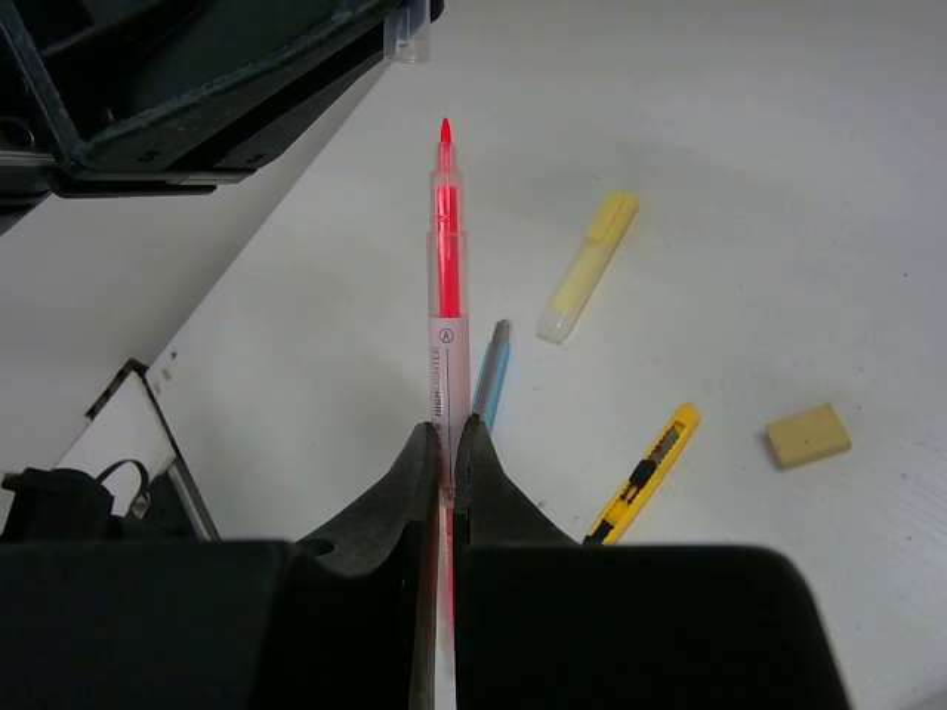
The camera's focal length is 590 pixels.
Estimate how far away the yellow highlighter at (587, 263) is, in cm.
41.7
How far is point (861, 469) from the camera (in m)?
0.274
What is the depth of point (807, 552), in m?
0.271
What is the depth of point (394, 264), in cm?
53.7
